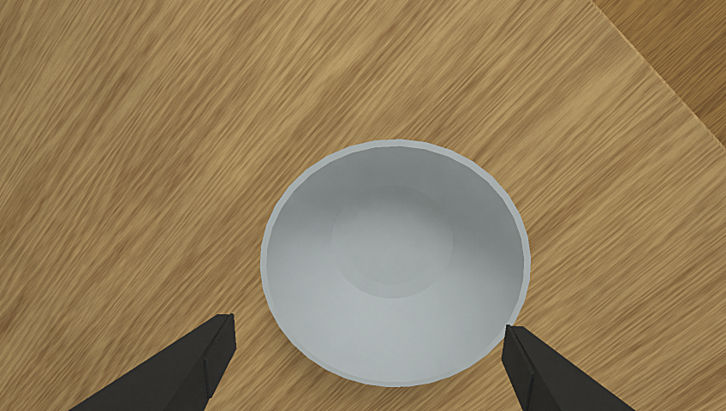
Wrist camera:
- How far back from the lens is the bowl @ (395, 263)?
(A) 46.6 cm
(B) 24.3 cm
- (B) 24.3 cm
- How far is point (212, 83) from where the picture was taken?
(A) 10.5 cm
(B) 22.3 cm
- (B) 22.3 cm
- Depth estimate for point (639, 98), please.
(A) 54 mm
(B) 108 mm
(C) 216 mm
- (C) 216 mm
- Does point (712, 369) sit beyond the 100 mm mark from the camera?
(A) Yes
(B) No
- (A) Yes
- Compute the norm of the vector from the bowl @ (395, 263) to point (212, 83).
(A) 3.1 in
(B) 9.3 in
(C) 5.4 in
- (C) 5.4 in
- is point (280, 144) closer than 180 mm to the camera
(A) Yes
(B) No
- (B) No
